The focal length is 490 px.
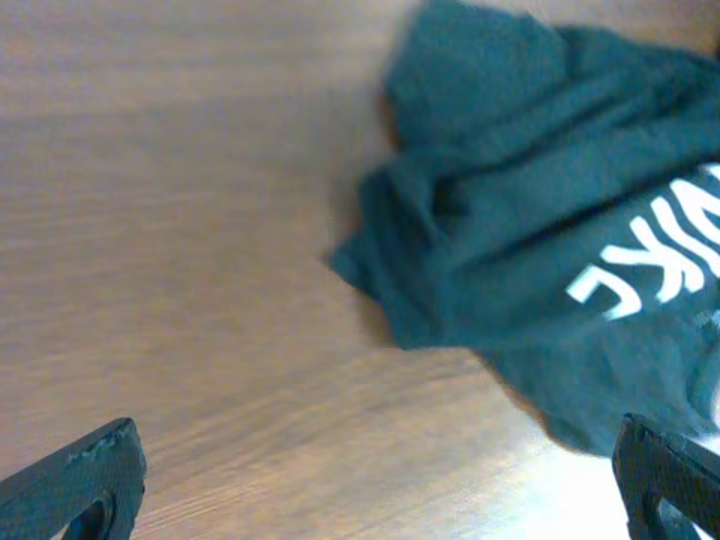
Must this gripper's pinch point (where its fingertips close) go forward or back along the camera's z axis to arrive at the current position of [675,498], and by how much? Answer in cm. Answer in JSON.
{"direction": "back", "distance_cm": 2.1}

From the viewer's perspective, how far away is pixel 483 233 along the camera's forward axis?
0.376 metres

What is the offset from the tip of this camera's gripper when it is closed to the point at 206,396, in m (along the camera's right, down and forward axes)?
(-0.099, 0.045, 0.213)

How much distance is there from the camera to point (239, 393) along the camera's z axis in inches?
12.36

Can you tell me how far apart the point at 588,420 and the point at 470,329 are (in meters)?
0.121

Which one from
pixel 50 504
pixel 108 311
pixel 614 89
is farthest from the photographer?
pixel 614 89

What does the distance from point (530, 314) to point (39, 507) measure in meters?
0.343

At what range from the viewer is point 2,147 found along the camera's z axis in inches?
13.29

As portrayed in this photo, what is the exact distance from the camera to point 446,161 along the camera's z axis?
1.355ft

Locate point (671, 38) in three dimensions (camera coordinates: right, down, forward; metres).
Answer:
(0.398, -0.297, 0.599)

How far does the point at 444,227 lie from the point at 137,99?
253mm

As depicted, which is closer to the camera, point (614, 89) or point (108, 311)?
point (108, 311)

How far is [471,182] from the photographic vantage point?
0.396m

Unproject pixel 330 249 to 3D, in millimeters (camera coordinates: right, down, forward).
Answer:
(-21, -15, 368)

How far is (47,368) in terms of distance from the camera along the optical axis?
0.965 feet

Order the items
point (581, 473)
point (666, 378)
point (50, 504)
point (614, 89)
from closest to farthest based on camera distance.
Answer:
point (50, 504) < point (581, 473) < point (666, 378) < point (614, 89)

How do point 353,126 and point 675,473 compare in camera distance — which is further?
point 353,126

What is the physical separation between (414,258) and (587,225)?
166 mm

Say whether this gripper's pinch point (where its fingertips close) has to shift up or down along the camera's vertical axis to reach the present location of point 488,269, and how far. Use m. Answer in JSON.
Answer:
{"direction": "up", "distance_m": 0.035}

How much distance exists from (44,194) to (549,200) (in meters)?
0.380

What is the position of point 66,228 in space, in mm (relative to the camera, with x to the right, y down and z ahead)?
(-192, -27, 328)

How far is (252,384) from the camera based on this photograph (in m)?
0.318

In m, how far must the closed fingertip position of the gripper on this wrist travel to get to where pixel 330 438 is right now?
0.235

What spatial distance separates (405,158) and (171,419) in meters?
0.260

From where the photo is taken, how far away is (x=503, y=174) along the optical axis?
407 mm

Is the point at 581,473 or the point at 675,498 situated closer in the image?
the point at 675,498

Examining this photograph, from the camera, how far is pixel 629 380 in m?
0.389
